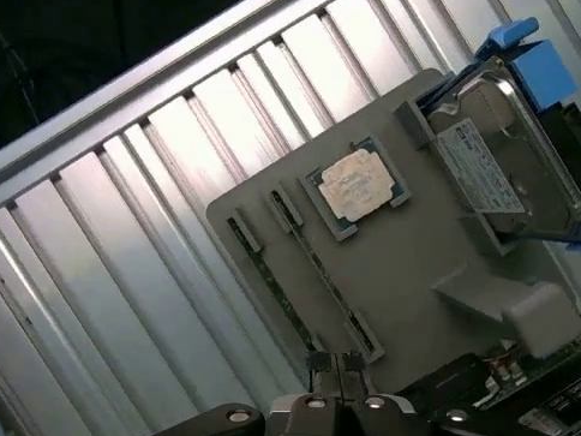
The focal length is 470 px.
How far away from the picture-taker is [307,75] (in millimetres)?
363

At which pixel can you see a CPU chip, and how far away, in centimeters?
(358, 186), 34.1 centimeters

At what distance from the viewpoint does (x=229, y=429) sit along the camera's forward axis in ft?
0.31

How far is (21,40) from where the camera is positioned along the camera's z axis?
3.953 ft

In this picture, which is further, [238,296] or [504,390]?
[238,296]

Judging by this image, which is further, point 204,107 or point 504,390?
point 204,107

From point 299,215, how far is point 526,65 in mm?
174

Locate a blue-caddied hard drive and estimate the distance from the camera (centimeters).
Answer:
(503, 166), 25.1 centimeters

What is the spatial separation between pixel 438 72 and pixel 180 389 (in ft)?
1.03

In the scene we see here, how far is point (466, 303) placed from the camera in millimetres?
287

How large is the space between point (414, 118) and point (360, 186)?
0.198ft

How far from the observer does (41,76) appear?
120.0 cm

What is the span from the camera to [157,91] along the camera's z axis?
1.202ft

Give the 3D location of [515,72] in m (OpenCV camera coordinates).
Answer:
(0.099, -0.064, 0.204)

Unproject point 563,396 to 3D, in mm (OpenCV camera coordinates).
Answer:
(202, 132, 336)

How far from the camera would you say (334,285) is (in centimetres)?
35.1

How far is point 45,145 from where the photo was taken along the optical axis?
1.203 feet

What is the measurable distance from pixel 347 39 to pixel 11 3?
1.19 metres
